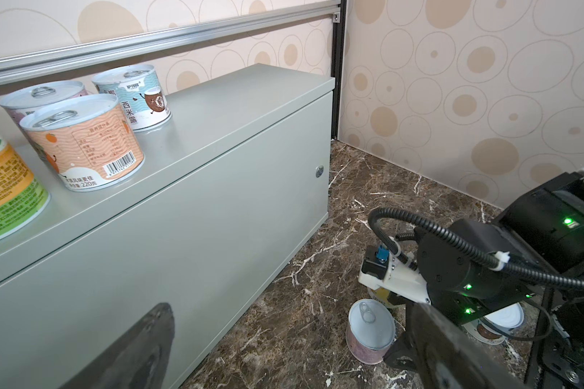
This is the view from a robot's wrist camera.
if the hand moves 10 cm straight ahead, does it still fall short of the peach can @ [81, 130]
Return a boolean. true
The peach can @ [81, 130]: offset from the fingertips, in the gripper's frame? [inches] left: 7.0 in, up: 1.1 in, forward: 5.5 in
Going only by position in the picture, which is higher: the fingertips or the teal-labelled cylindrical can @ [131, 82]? the teal-labelled cylindrical can @ [131, 82]
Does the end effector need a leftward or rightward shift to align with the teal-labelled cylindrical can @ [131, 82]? left
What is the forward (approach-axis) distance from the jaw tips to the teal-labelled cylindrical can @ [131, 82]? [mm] ~255 mm
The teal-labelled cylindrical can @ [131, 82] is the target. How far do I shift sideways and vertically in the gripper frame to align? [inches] left: 7.6 in, up: 2.0 in
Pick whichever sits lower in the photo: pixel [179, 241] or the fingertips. the fingertips
